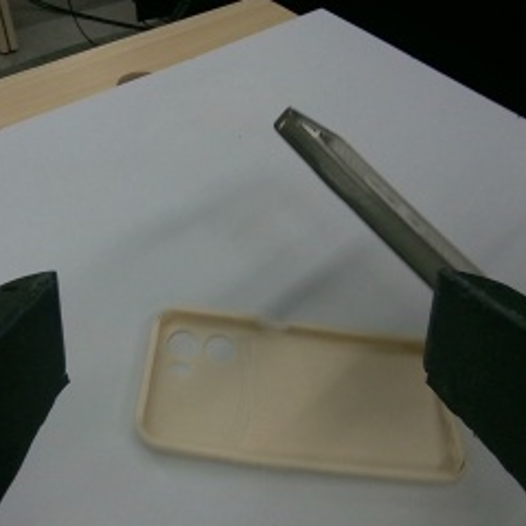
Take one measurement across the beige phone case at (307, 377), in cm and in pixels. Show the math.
Physical size ≈ 8.2 cm
Edges: (296, 468), (314, 327)
Size in the image = sqrt((314 - 296)^2 + (468 - 327)^2) = 142 px
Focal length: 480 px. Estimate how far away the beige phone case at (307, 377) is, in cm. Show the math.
Distance from the camera = focal length * physical size / size in the image = 480 * 8.2 / 142 = 27.7 cm
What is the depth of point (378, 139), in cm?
41.1
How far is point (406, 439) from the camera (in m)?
0.25
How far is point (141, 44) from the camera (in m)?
0.52
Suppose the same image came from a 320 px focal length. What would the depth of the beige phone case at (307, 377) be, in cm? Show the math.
Distance from the camera = focal length * physical size / size in the image = 320 * 8.2 / 142 = 18.5 cm
